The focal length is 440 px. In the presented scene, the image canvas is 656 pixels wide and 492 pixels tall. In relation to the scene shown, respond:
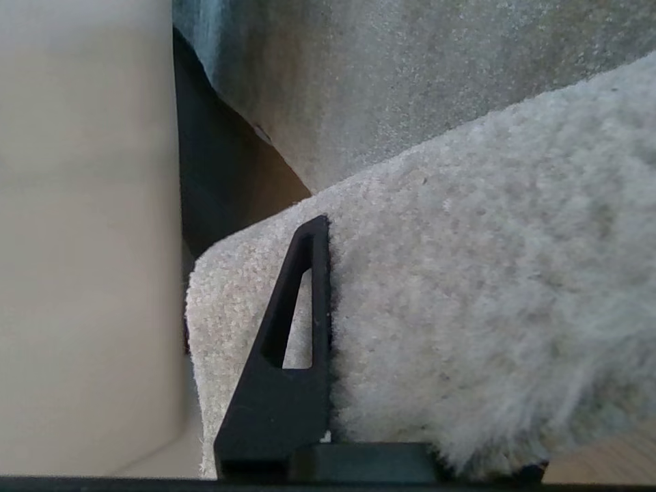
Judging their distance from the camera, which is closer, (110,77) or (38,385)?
(110,77)

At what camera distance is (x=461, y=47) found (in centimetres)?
24.2

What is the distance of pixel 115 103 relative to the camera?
23.0cm

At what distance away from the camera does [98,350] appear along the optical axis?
358mm

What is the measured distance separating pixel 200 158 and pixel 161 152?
1.158 ft

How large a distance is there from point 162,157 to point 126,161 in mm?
23

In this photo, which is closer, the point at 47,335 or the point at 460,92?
the point at 460,92

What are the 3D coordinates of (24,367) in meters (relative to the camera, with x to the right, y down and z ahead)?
(-0.221, 0.089, 0.315)

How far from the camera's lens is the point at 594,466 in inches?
10.00

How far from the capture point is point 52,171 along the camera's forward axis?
232 mm

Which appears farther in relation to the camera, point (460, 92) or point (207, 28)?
point (207, 28)

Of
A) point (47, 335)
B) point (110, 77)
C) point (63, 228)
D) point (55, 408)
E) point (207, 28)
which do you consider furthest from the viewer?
point (207, 28)

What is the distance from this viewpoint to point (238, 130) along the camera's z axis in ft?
1.61

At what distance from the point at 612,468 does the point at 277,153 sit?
0.37 metres

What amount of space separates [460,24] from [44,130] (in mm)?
224

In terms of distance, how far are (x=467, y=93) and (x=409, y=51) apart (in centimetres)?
4.9

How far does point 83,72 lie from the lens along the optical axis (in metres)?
0.21

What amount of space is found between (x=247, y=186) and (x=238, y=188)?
2.3cm

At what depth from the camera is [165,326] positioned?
40.0 cm

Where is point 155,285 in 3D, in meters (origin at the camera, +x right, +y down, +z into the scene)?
(-0.137, 0.031, 0.348)

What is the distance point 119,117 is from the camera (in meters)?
0.24

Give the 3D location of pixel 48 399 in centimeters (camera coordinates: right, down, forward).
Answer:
(-23.2, 12.7, 35.9)

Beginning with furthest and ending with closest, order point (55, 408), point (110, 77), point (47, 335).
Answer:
point (55, 408)
point (47, 335)
point (110, 77)
